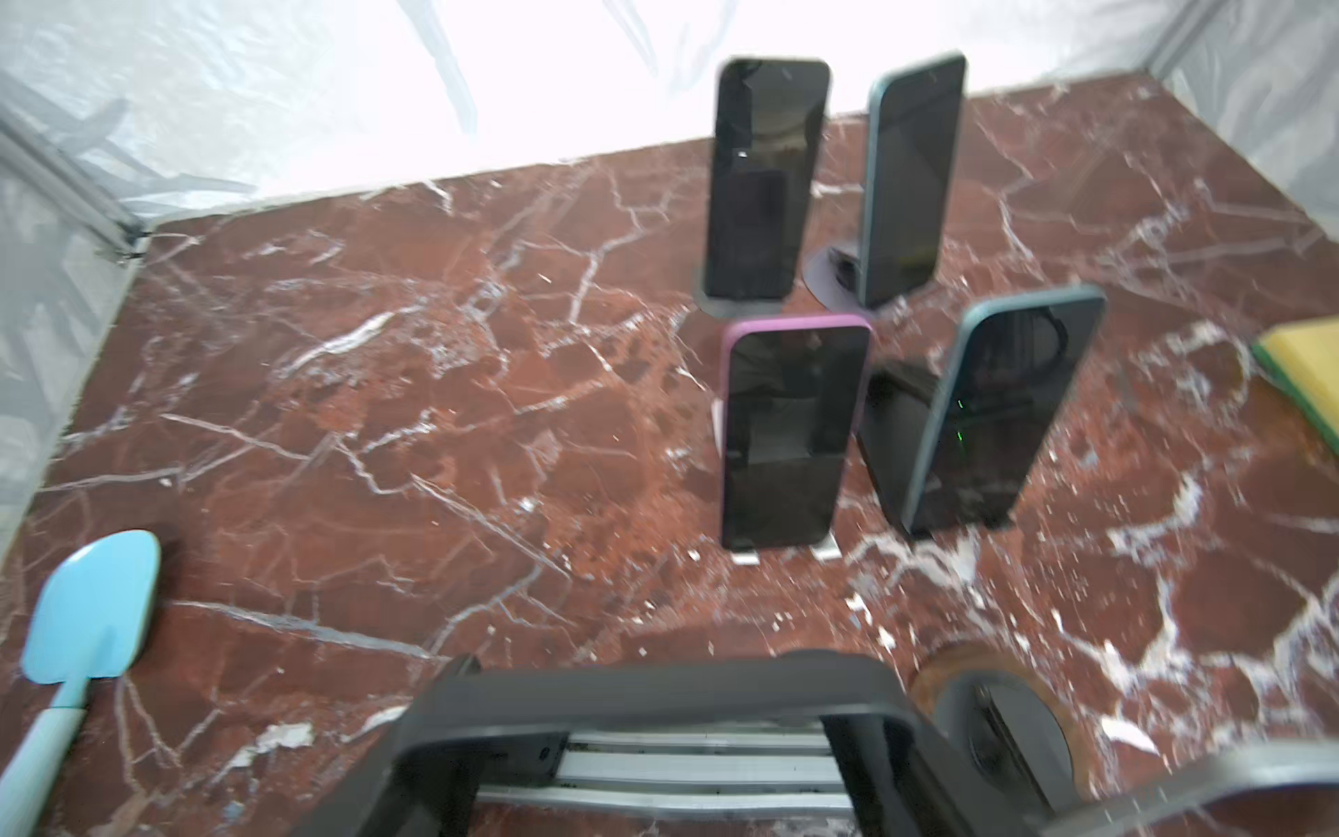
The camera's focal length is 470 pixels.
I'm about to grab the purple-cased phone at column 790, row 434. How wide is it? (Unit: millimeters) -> ~72mm.
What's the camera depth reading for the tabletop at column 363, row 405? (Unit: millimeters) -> ~380mm.
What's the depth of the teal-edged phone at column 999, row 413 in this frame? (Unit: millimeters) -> ~250mm.
